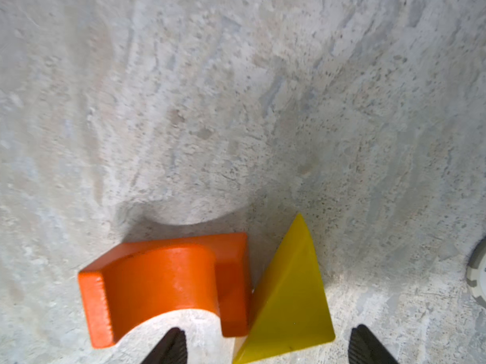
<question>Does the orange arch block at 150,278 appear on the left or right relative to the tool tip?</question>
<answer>Left.</answer>
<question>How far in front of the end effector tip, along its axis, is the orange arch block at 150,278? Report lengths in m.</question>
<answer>0.016 metres.</answer>
